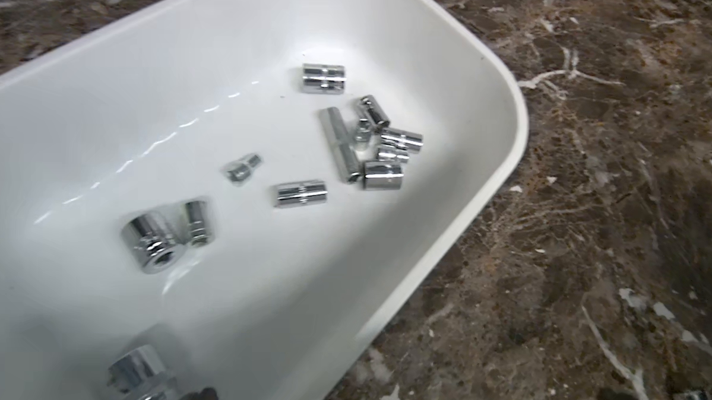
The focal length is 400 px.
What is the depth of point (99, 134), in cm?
18.9
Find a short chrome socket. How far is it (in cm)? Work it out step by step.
Pixel: (147, 233)
Edges: (134, 218), (168, 265)
Span in the image = √((168 − 134)² + (265 − 218)²) = 58 px
Real span ≈ 2.6 cm
Depth = focal length × real span / span in the image = 400 × 2.6 / 58 = 17.9 cm
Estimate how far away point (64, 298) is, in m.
0.176
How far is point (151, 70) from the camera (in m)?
0.190
